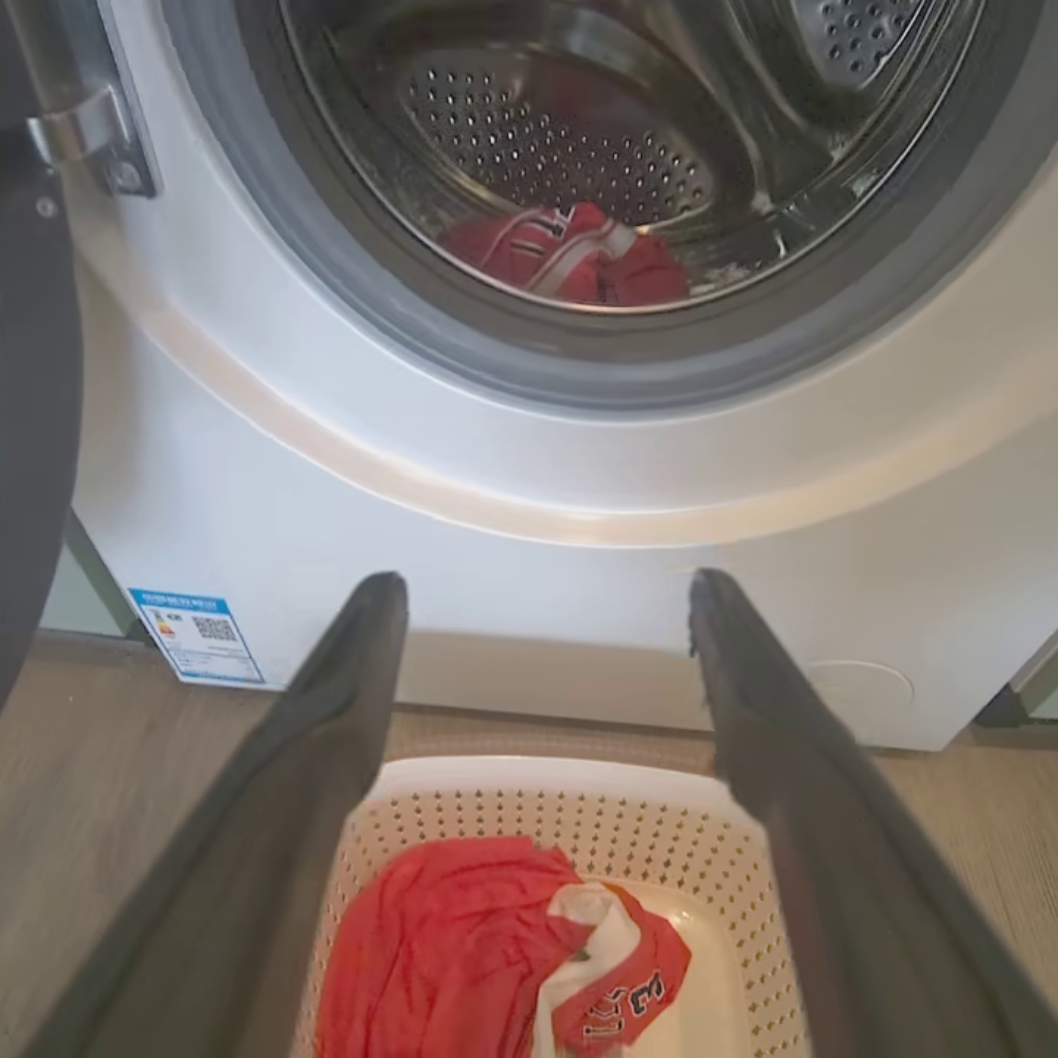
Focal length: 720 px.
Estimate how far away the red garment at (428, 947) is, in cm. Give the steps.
Actual size ~ 14.3 cm
Endpoints: (334, 947), (579, 947)
Size in the image = 579 - 334 = 245 px
Depth = focal length * actual size / size in the image = 720 * 14.3 / 245 = 42.0 cm
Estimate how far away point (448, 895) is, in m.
0.444
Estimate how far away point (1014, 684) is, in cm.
51.0
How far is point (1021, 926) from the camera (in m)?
0.484
